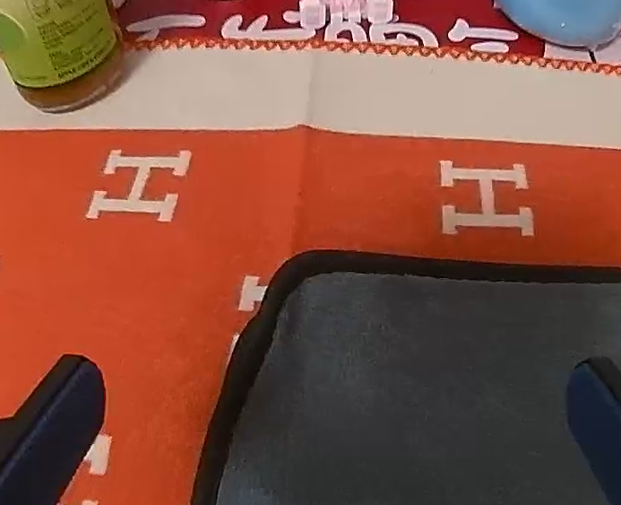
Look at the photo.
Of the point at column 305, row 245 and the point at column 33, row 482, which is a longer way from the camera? point at column 305, row 245
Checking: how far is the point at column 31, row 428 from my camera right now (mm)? 86
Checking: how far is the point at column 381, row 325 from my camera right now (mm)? 216
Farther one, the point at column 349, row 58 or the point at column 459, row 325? point at column 349, row 58
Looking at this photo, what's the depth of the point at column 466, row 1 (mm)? 352
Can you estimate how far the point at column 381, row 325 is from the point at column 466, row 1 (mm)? 260
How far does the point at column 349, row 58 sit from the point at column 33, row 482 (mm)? 289
